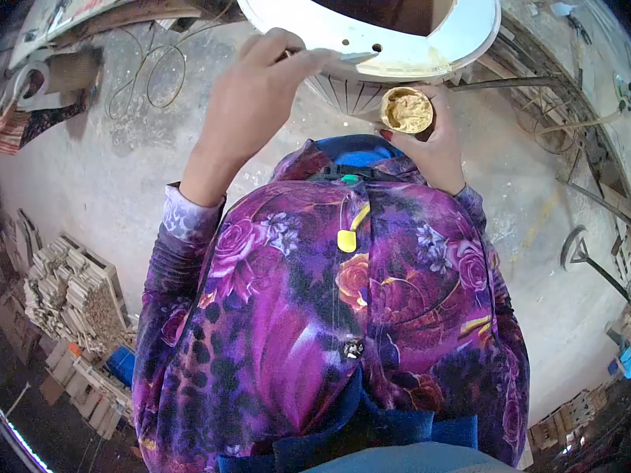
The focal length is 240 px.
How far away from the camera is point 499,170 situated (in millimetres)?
1034

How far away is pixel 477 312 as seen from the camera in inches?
5.77

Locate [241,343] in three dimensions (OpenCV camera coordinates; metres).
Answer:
(-0.047, 0.068, 0.138)

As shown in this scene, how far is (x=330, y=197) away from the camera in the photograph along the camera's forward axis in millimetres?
189

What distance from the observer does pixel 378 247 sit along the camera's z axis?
163 mm

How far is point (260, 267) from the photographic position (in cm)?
15.9

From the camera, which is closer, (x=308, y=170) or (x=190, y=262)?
(x=190, y=262)

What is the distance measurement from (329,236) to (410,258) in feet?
0.19

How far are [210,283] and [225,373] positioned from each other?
0.07 metres

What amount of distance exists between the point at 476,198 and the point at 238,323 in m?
0.28

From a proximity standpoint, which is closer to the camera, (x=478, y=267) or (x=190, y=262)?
(x=478, y=267)

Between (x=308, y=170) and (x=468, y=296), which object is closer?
(x=468, y=296)

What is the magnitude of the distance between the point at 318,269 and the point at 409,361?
0.281ft

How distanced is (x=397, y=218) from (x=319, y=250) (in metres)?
0.06

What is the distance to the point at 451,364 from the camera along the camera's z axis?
0.13m

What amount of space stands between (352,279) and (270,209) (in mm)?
81

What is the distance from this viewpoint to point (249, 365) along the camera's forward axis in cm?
13.1

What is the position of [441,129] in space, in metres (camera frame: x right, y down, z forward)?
(0.135, -0.115, 0.217)

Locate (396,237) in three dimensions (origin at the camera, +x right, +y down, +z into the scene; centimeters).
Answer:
(5.6, 0.0, 16.3)

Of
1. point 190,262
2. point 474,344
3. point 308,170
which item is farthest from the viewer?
point 308,170

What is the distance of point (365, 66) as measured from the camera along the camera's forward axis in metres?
0.19

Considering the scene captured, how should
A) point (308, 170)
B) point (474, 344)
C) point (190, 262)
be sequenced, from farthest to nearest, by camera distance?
point (308, 170) → point (190, 262) → point (474, 344)

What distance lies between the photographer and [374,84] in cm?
23.7
